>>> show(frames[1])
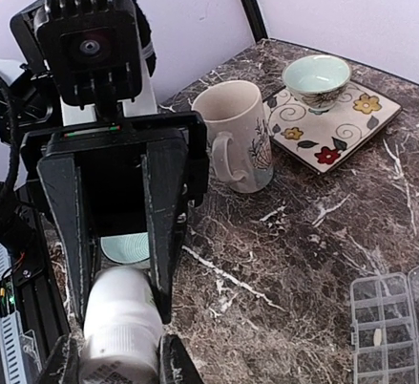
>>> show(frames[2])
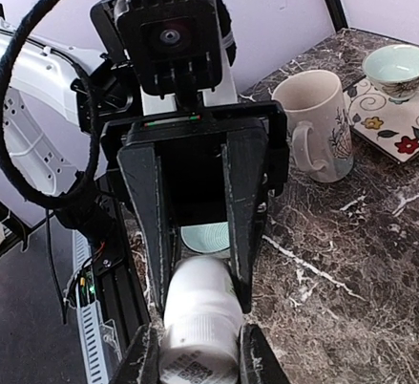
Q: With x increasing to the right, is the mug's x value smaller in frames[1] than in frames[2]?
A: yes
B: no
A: A
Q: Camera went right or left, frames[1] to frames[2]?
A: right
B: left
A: B
